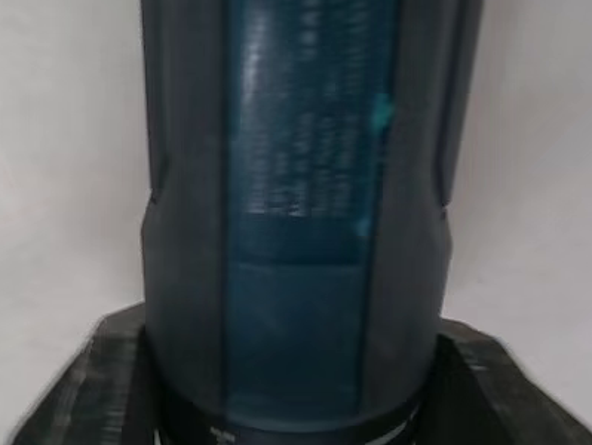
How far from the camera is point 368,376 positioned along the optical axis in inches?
2.64

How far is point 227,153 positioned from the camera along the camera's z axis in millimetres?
58

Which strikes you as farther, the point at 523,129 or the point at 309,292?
the point at 523,129

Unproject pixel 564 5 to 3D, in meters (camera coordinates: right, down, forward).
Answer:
(0.035, -0.028, 0.081)

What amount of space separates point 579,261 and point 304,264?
55 millimetres

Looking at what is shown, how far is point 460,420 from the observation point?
76mm

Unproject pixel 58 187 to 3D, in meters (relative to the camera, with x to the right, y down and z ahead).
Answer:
(-0.037, -0.005, 0.088)

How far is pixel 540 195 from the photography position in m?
0.09

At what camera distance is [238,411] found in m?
0.07

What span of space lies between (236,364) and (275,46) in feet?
0.11

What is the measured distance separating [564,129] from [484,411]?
42mm

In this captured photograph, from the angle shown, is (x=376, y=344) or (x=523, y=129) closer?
(x=376, y=344)

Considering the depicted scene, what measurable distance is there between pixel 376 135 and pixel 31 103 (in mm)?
52

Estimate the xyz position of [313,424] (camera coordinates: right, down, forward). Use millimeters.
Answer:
(2, 24, 67)

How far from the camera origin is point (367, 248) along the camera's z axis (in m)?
0.06

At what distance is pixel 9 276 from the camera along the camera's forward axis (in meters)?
0.09

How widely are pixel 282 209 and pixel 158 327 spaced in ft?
0.08

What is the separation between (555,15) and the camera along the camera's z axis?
0.08 meters

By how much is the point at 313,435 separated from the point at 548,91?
5.7 cm

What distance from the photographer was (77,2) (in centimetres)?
7.5

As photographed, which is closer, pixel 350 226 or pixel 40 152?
pixel 350 226
